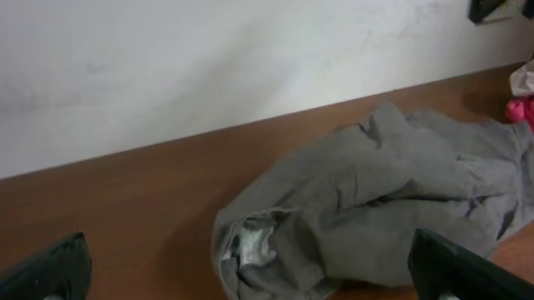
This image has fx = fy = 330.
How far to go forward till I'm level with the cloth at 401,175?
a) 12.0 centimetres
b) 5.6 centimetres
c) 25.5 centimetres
c) 25.5 centimetres
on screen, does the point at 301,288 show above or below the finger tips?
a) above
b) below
b) below
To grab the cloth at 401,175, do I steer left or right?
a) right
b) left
a) right
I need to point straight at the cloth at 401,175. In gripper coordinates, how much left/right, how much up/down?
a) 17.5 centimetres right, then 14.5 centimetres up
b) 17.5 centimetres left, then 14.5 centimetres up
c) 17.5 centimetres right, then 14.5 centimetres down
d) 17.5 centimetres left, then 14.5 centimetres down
c) 17.5 centimetres right, then 14.5 centimetres down
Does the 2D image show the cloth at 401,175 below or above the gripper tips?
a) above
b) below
a) above
